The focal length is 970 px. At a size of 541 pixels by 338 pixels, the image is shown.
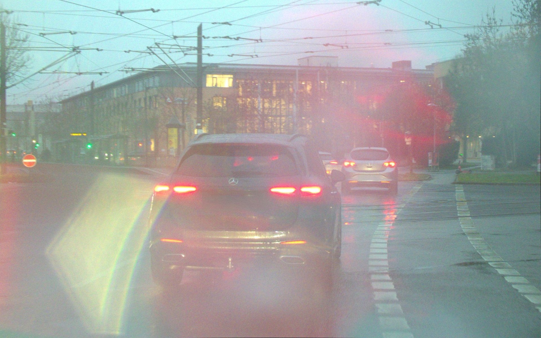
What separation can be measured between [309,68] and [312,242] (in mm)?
1568

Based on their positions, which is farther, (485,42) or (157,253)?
(485,42)

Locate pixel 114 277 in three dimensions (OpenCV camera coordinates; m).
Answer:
(-1.41, 1.02, 8.84)

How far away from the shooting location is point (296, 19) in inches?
346

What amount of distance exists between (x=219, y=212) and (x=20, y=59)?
3769 cm

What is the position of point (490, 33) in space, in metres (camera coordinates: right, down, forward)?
(10.19, -6.05, 44.42)

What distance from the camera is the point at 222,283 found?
28.9ft

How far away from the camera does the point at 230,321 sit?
8669 mm

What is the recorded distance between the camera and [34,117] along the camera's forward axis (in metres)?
44.9

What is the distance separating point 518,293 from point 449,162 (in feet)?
199

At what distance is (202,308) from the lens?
8.74 metres

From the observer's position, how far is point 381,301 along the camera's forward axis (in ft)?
29.4

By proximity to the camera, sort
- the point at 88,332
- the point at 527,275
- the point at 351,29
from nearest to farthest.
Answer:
1. the point at 88,332
2. the point at 351,29
3. the point at 527,275

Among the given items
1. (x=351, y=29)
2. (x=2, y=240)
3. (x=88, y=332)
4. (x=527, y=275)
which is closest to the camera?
(x=88, y=332)

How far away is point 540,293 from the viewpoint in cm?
1007

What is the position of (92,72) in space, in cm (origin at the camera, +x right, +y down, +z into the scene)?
(-987, -519, 5399)

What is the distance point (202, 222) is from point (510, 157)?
62.9m

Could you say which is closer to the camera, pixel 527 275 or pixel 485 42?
pixel 527 275

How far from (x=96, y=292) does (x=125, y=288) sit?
0.27 meters

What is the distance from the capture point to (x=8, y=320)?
7.99 meters

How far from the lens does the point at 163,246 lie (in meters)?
8.87

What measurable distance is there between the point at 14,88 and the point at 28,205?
5.41m

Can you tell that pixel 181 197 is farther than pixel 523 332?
Yes
